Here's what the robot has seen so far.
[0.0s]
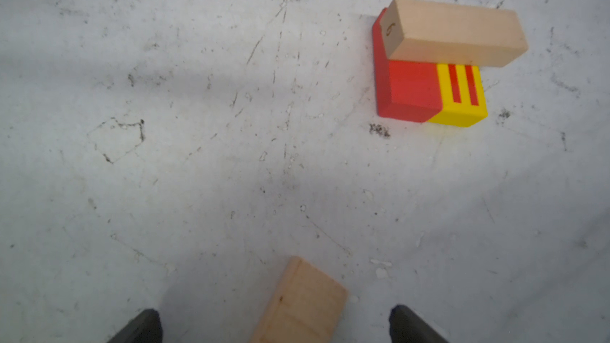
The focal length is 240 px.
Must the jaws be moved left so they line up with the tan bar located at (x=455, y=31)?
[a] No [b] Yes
a
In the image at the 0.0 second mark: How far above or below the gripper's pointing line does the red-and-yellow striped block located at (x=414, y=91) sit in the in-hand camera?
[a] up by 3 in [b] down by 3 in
a
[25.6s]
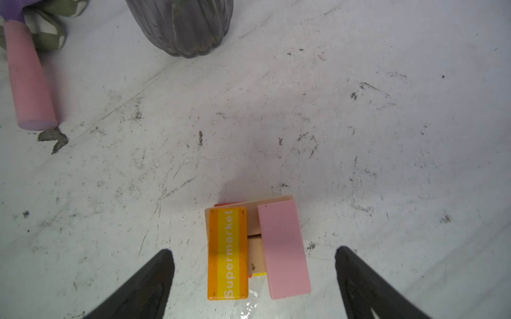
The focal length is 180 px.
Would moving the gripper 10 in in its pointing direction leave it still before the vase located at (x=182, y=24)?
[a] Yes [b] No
b
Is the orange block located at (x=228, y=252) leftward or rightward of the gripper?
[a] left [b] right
a
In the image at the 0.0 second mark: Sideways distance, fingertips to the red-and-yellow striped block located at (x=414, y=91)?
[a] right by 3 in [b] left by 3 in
a
